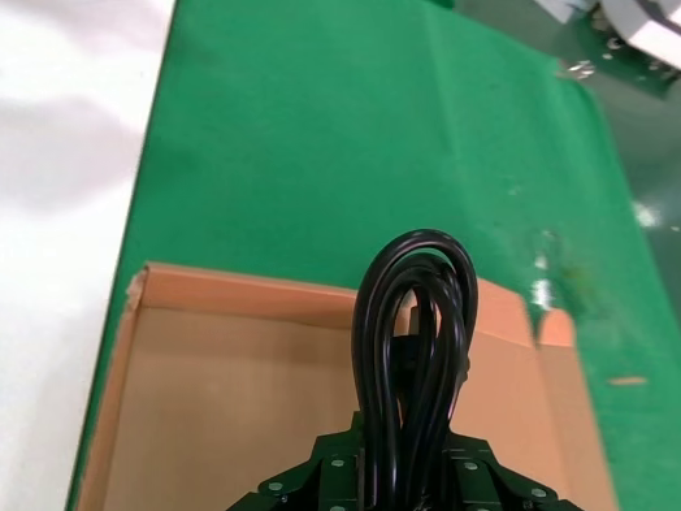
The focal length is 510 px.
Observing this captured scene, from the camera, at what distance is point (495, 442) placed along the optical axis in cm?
37.2

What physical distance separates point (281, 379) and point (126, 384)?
99mm

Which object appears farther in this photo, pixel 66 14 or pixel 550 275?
pixel 550 275

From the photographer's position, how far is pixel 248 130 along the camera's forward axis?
443mm

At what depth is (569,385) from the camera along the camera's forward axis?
1.512 ft

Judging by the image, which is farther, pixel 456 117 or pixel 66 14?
pixel 456 117

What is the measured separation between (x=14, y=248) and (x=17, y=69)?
141mm

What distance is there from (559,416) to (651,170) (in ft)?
7.664

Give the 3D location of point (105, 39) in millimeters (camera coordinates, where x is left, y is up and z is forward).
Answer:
(188, 174, 413)

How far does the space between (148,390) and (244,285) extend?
84 millimetres

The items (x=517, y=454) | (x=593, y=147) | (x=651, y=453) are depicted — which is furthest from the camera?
(x=593, y=147)

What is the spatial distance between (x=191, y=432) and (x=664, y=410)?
45.8 centimetres

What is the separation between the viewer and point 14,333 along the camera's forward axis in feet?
0.978

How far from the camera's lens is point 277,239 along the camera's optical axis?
40.7cm

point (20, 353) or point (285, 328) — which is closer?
point (20, 353)

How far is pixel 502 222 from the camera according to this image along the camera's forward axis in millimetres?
528

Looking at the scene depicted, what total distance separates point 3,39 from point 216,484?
0.341 m

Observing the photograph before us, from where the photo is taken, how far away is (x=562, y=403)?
0.448m

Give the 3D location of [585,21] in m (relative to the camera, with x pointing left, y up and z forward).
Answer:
(-1.385, 1.324, 2.740)

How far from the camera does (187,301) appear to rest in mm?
341

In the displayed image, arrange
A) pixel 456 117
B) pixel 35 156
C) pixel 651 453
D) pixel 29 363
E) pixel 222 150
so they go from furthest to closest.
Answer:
pixel 456 117
pixel 651 453
pixel 222 150
pixel 35 156
pixel 29 363

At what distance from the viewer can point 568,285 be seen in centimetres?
52.4

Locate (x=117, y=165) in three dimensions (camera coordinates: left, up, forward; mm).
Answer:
(159, 64, 371)
